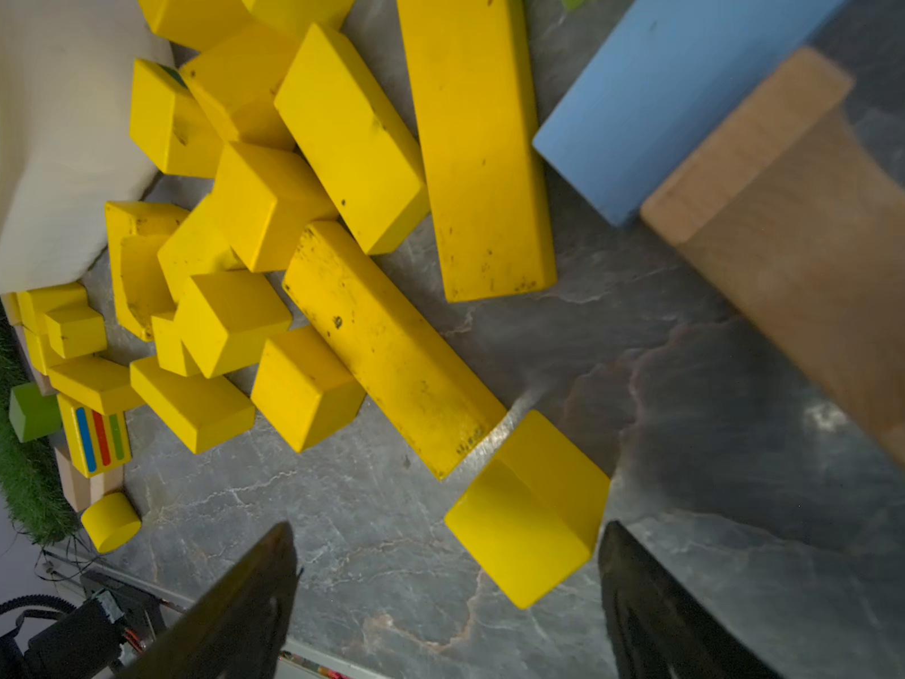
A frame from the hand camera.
I'm trying to figure out the layout here. Is the green cube at (35, 411) on the left or the right of the blue block at (687, 55) in the photo?
=> left
The blue block at (687, 55) stays put; to reach it, must the small yellow block at (359, 147) move farther from the camera or closer to it?
=> closer
The long yellow bar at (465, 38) is the destination. Which way should the green cube at (35, 411) be pushed: left or right?
=> right
Horizontally, relative to the green cube at (35, 411), is the small yellow block at (359, 147) left or right in the picture?
=> right
